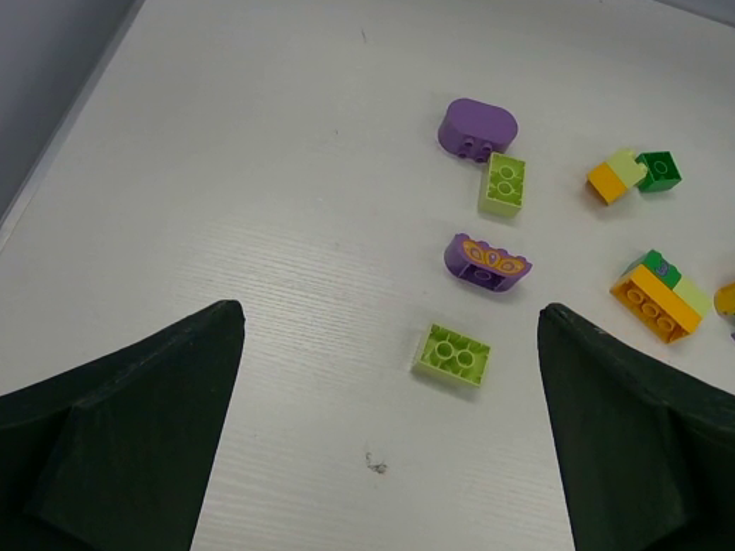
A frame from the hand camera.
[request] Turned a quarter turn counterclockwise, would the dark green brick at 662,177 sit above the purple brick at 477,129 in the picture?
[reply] yes
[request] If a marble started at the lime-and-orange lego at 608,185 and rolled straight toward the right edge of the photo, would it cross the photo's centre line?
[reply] no
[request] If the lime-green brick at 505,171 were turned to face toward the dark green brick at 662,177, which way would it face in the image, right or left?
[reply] right
